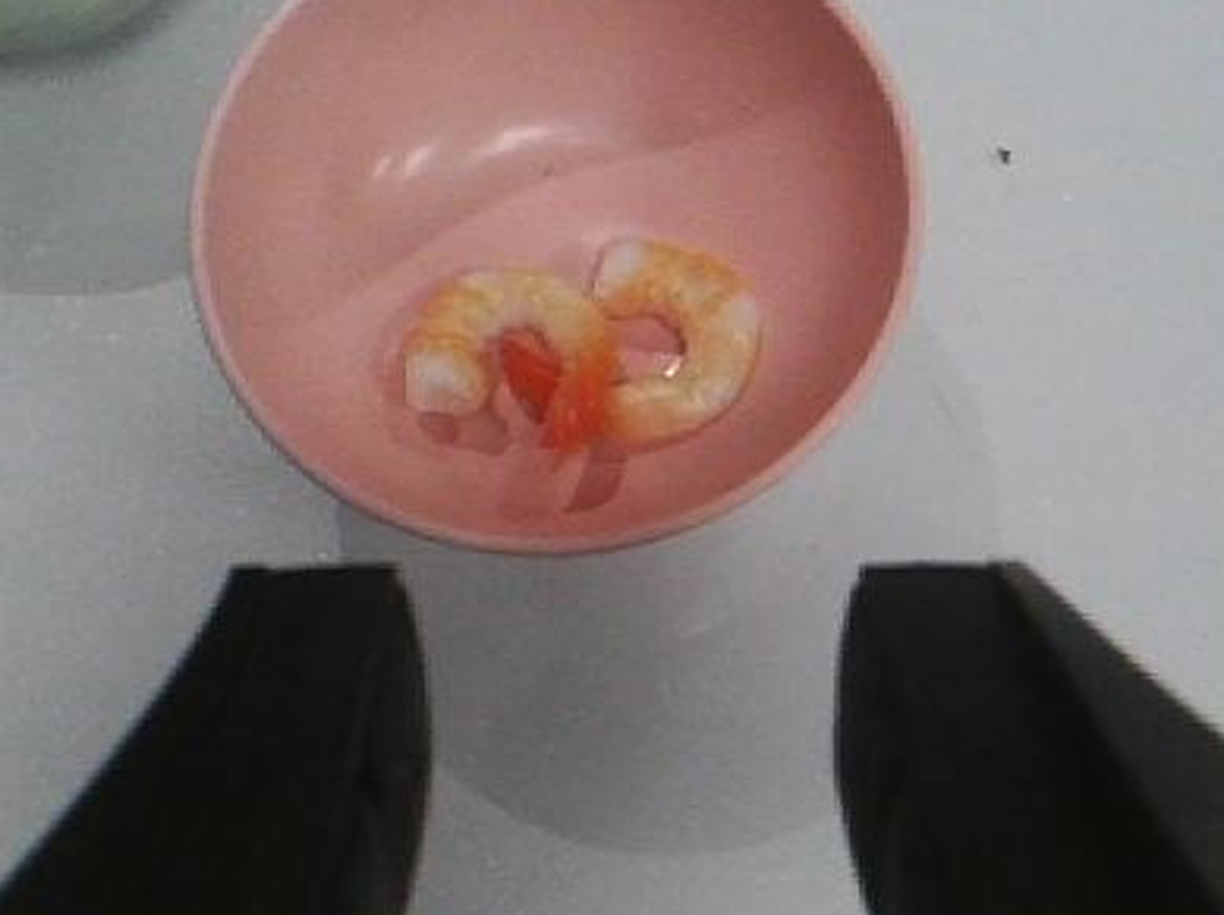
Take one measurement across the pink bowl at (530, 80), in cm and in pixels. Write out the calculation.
Real size ~ 13.3 cm
Opposite edges: (193, 221), (917, 221)
Apparent size = 917 - 193 = 724 px
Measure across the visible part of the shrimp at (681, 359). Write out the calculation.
Real size ~ 4.0 cm
Opposite edges: (671, 248), (688, 432)
Apparent size = sqrt((688 - 671)**2 + (432 - 248)**2) = 185 px
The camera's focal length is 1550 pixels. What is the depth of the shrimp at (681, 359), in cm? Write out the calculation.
Distance from the camera = focal length * real size / apparent size = 1550 * 4.0 / 185 = 33.5 cm
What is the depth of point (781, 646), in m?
0.313
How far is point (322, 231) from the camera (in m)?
0.319
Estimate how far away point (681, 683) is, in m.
0.311
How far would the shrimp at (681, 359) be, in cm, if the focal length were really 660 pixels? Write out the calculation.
Distance from the camera = focal length * real size / apparent size = 660 * 4.0 / 185 = 14.3 cm
